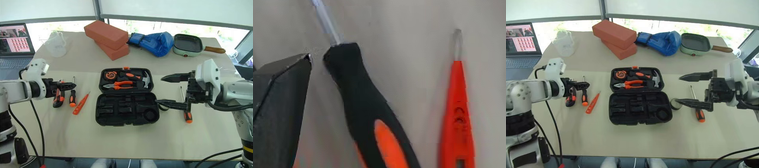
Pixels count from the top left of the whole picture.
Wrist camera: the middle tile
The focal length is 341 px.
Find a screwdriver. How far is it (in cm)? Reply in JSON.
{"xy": [352, 82], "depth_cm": 16.6}
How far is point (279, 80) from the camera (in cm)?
7.8
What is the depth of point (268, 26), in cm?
17.2
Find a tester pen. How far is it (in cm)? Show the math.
Position in the image: (454, 142)
Opposite edges: (439, 136), (473, 136)
Span in pixels = 473 − 439 = 34 px
Real span ≈ 1.7 cm
Distance from the camera = focal length × real span ÷ span in pixels = 341 × 1.7 ÷ 34 = 17.0 cm
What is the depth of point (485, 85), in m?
0.198
